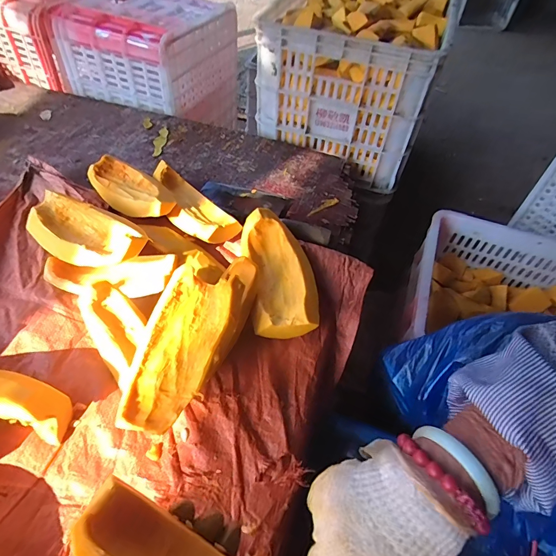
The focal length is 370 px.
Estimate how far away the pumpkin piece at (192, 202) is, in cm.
59.6
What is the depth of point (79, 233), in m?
0.47
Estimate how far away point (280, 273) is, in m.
0.49
